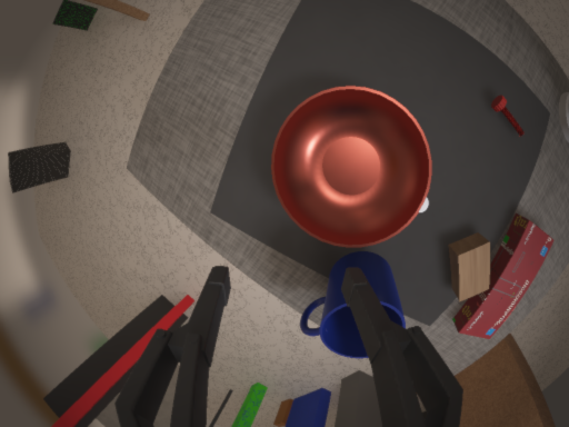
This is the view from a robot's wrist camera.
In the comparison of the bowl seen at [351, 167] and the surface at [429, 35], the gripper's nearest is the bowl seen at [351, 167].
In the comparison of the bolt seen at [500, 105] and the block seen at [470, 266], the gripper's nearest is the block.
In the comparison of the mug seen at [342, 320] and the box seen at [506, 279], the gripper's nearest is the mug.
In the comparison of the surface at [329, 16] and the surface at [407, 83], the gripper's nearest is the surface at [407, 83].
